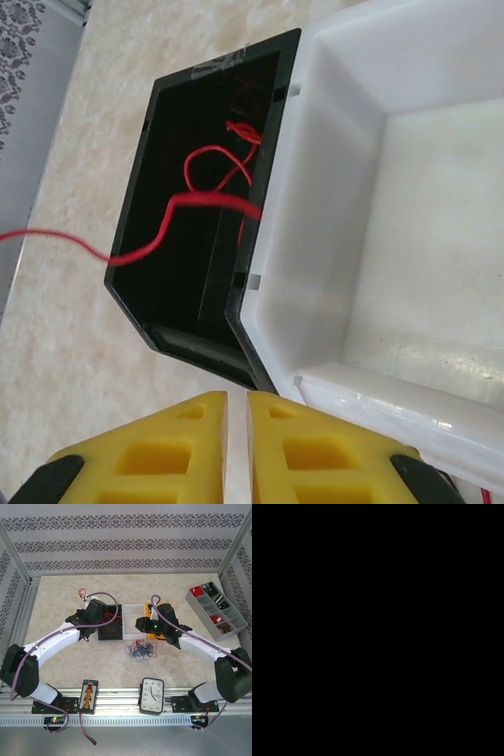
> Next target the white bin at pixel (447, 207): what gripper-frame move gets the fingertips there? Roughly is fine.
11cm to the right / 0cm up / 13cm forward.
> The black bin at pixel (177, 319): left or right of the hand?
Left.
